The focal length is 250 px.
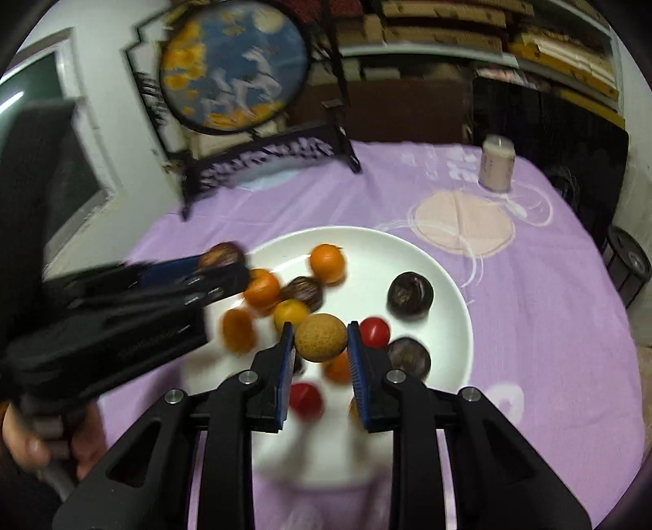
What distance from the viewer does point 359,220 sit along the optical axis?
350 millimetres

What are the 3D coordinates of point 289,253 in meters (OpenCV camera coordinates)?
(-0.040, -0.015, 0.289)

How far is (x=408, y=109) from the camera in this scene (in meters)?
0.88

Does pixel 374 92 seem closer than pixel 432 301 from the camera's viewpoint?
No

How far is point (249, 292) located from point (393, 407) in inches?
7.68

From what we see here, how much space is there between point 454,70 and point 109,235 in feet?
6.06

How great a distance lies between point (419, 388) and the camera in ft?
0.24

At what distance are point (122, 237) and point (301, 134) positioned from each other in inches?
46.09

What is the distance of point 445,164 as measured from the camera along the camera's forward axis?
0.45m

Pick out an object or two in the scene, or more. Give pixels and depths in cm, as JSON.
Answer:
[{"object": "tan round fruit", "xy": [320, 337], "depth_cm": 10.8}]

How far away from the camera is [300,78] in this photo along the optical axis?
379 millimetres

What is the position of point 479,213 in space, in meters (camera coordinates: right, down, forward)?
(0.232, -0.078, 0.315)

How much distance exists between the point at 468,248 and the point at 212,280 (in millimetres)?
283

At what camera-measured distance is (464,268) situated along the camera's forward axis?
0.838 ft

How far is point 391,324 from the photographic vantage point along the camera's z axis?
0.22 metres

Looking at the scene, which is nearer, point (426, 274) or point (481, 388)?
point (481, 388)

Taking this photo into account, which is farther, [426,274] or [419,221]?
[419,221]

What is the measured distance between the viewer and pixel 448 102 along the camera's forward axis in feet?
2.62
